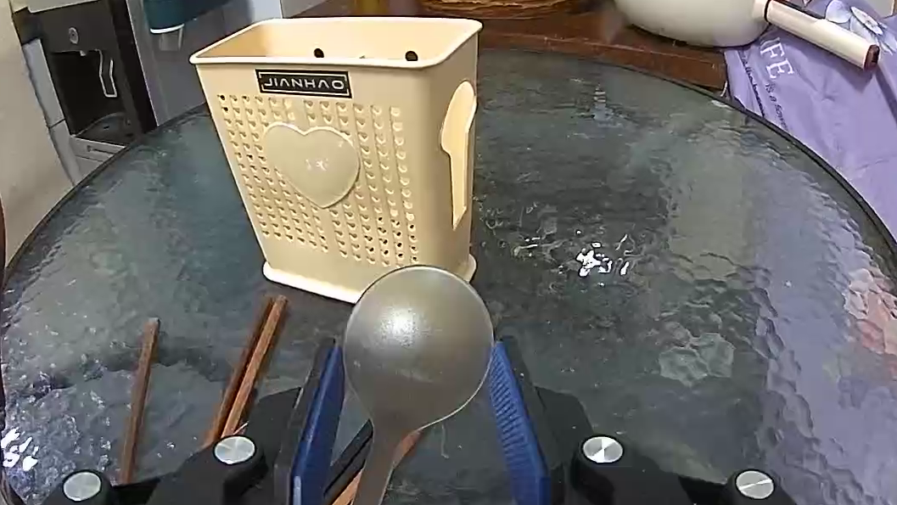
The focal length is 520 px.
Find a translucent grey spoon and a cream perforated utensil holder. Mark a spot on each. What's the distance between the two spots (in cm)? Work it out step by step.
Translucent grey spoon: at (417, 336), depth ≈ 12.4 cm
Cream perforated utensil holder: at (346, 121), depth ≈ 23.7 cm
Offset across the image ≈ 7.9 cm
Depth offset = 23.7 - 12.4 = 11.3 cm
Distance = √(offset across the image² + depth offset²) = √(7.9² + 11.3²) = 13.8 cm
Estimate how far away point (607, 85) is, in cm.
57.6
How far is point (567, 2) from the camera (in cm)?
79.7
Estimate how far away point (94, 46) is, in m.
0.82
